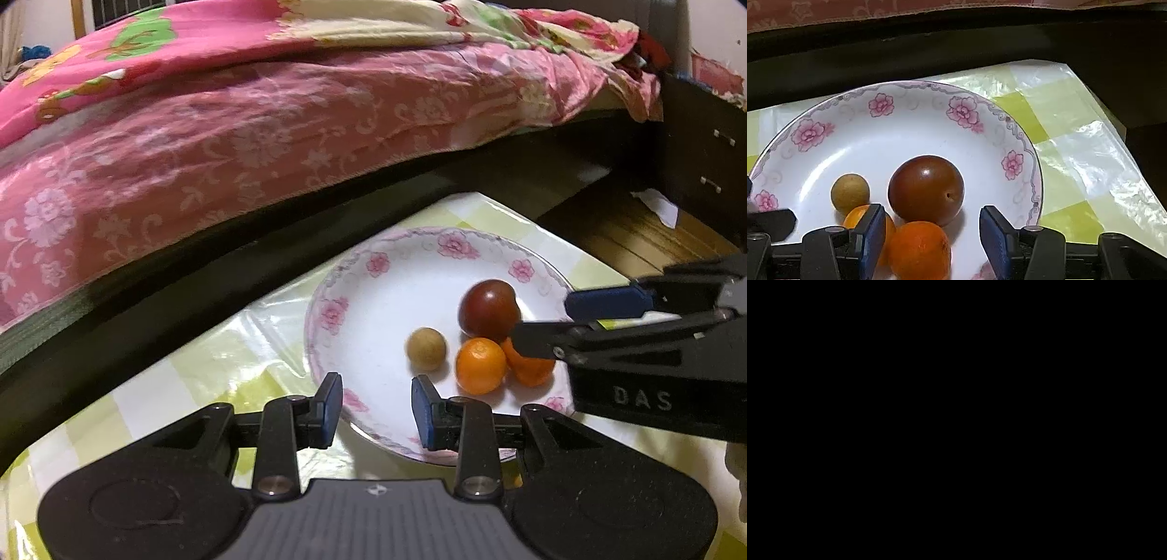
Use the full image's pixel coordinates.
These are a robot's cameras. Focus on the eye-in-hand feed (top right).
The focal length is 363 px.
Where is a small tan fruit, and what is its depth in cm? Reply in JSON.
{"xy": [850, 192], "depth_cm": 20.8}
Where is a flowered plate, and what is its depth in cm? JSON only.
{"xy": [815, 133], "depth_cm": 25.9}
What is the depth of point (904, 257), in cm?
16.9
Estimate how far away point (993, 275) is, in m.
0.162
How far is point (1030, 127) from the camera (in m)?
0.268
